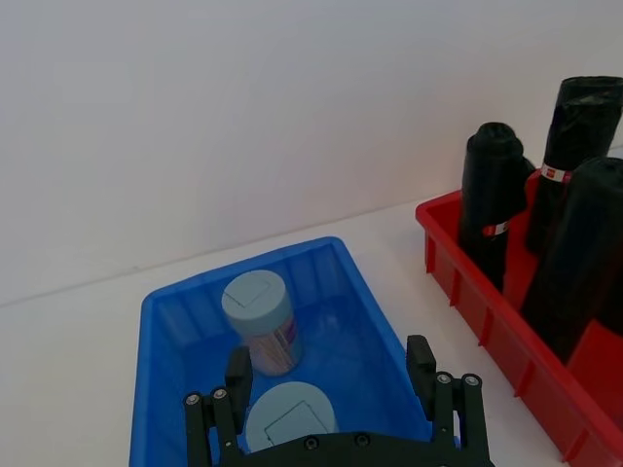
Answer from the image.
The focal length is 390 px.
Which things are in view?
Black gripper, blue bin, two pale-lidded containers, red bin, dark cylindrical objects, white surface, white wall

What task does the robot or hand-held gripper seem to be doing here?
Picking or sorting items in bins

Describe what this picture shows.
A black two-fingered gripper is over a blue bin holding two pale-lidded containers, with a red bin of dark, upright cylindrical objects to the right on a white surface.

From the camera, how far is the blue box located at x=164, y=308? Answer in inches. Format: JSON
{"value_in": 12.4}

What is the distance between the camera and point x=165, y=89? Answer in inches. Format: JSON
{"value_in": 13.4}

